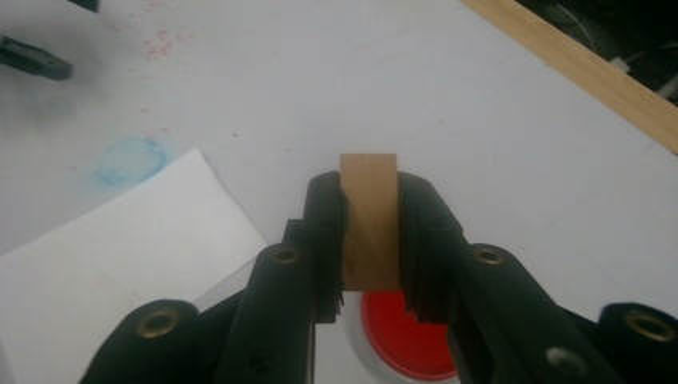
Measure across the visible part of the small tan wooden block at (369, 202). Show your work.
True size ~ 3.9 cm
Edges: (368, 154), (371, 290)
Size in pixels = sqrt((371 - 368)**2 + (290 - 154)**2) = 136 px
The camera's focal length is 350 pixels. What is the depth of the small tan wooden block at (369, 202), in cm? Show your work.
Distance = focal length * true size / size in pixels = 350 * 3.9 / 136 = 10.0 cm
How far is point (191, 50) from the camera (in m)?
0.332
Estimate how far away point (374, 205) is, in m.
0.098
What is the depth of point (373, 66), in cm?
33.7
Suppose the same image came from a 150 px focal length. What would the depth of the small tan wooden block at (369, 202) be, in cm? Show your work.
Distance = focal length * true size / size in pixels = 150 * 3.9 / 136 = 4.3 cm
